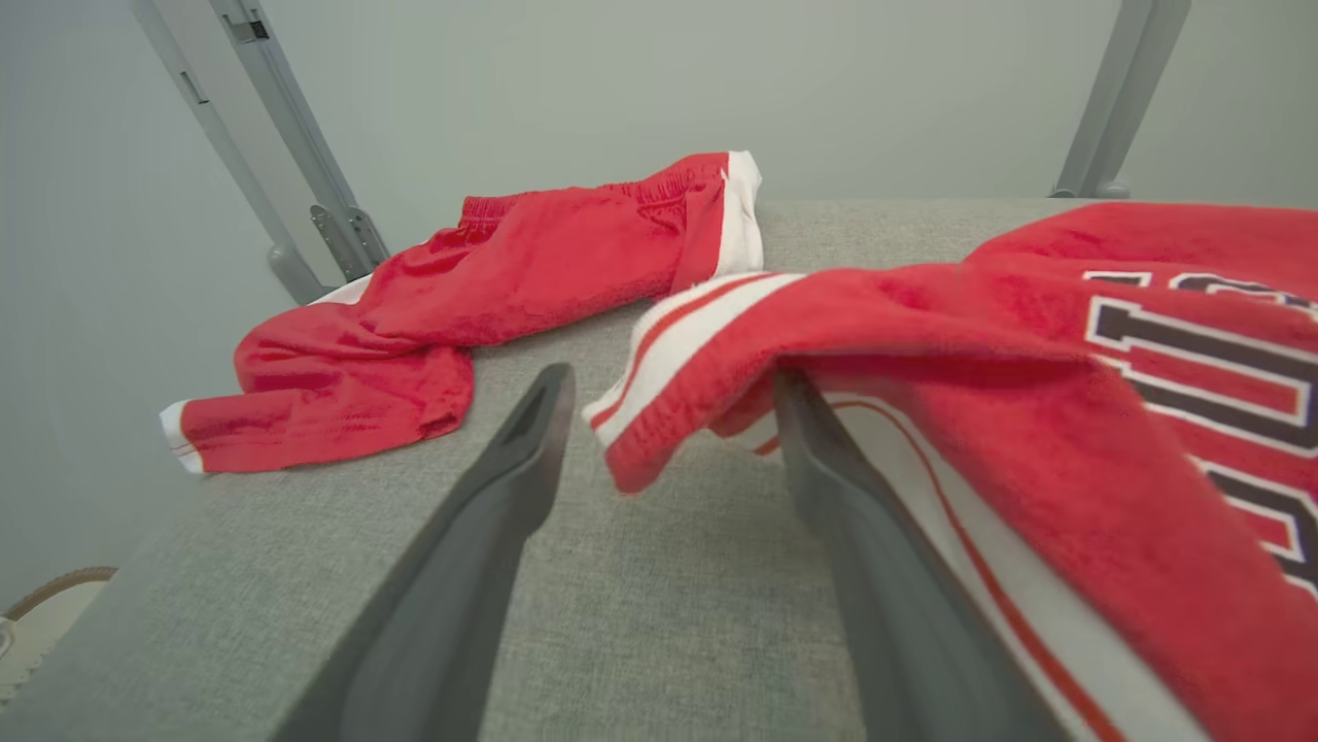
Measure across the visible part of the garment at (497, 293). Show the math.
Actual size: about 34.1 cm
Endpoints: (181, 461), (753, 159)
Apparent size = sqrt((753 - 181)^2 + (461 - 159)^2) = 647 px
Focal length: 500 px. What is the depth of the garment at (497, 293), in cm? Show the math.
Depth = focal length * actual size / apparent size = 500 * 34.1 / 647 = 26.4 cm
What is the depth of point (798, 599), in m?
0.146
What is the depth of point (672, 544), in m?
0.164
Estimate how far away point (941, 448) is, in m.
0.091
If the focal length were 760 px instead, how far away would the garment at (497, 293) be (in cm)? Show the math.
Depth = focal length * actual size / apparent size = 760 * 34.1 / 647 = 40.1 cm
